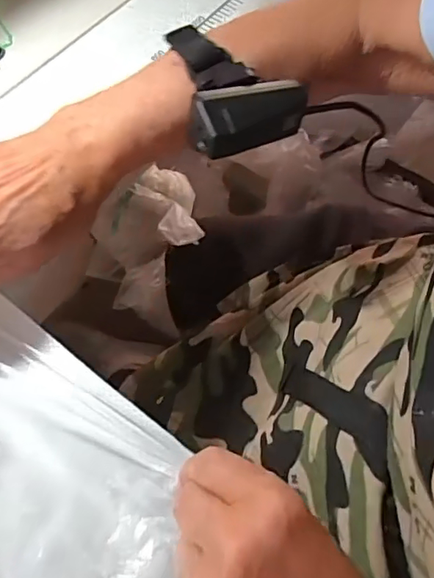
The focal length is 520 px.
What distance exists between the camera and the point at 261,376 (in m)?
0.451

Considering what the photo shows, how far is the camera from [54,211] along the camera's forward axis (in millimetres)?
280

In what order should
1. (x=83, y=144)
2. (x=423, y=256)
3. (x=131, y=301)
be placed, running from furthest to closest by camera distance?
(x=131, y=301), (x=423, y=256), (x=83, y=144)

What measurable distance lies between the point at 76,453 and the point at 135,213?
303mm

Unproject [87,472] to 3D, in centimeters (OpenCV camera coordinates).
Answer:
(-6.3, 8.8, 29.3)

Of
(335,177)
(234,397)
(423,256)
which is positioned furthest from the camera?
(335,177)

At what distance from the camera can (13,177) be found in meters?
0.277

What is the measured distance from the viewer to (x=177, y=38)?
293 mm

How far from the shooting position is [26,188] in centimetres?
27.6

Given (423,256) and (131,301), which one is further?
(131,301)

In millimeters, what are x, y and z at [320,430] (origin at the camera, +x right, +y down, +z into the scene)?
(67, 86, 346)

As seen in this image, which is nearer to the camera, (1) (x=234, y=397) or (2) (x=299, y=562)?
(2) (x=299, y=562)

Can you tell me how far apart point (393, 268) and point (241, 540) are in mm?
244

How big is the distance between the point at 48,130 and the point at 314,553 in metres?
0.240

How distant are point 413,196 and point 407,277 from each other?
0.713 metres

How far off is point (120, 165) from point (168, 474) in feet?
0.540

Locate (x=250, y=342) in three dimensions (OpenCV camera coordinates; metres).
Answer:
(0.030, 0.041, 0.454)

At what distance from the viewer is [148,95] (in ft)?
0.950

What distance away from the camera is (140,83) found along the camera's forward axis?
11.48 inches

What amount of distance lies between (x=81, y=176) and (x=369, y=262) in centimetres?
23.9

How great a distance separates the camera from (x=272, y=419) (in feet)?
1.317

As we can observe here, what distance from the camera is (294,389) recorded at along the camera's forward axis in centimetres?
39.8

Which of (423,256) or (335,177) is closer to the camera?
(423,256)
